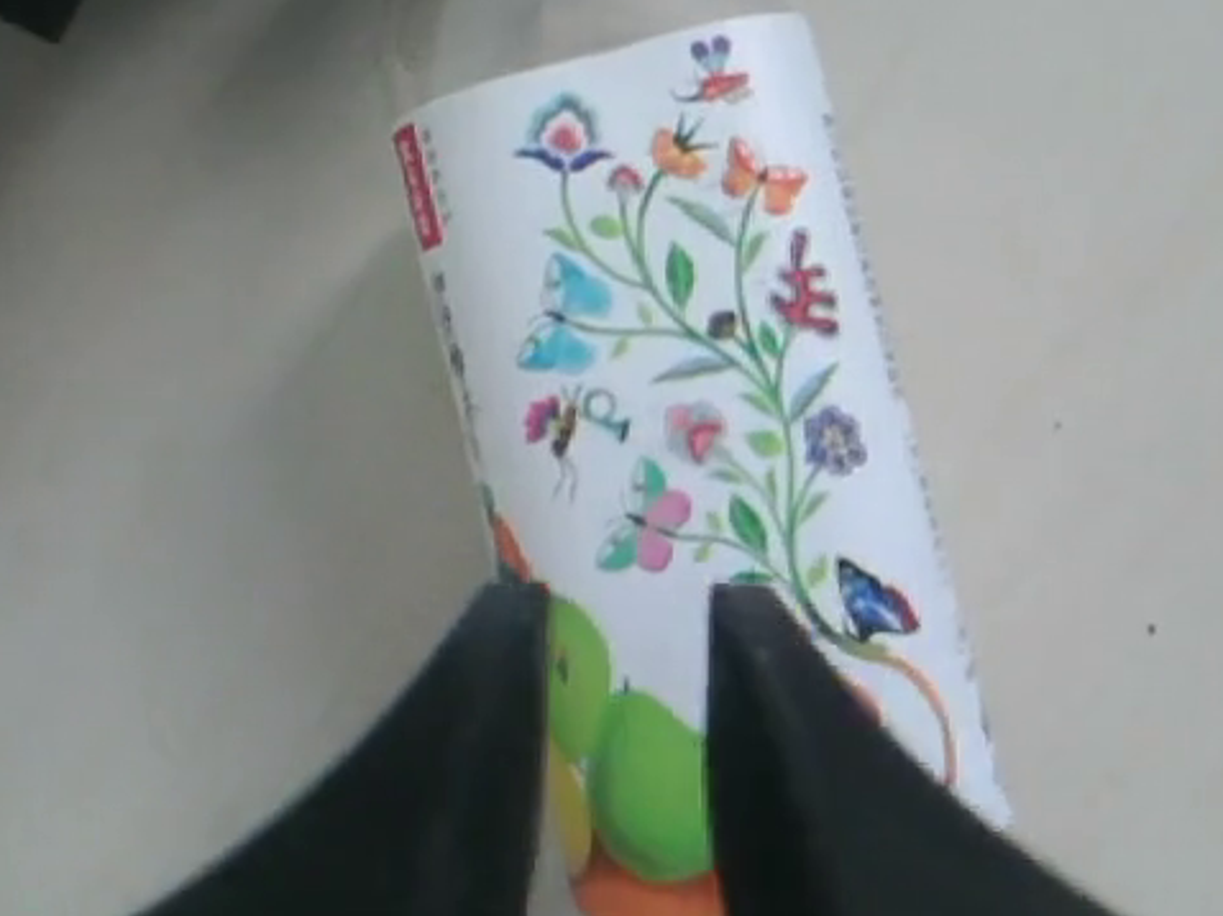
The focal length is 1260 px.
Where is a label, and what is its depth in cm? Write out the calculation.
Position in the image: (686, 413)
Opposite edges: (491, 532), (910, 427)
Span in the image = sqrt((910 - 491)**2 + (532 - 427)**2) = 432 px
True span ~ 5.7 cm
Distance = focal length * true span / span in the image = 1260 * 5.7 / 432 = 16.6 cm
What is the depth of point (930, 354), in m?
0.220
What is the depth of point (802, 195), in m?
0.162
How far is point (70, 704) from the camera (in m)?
0.220
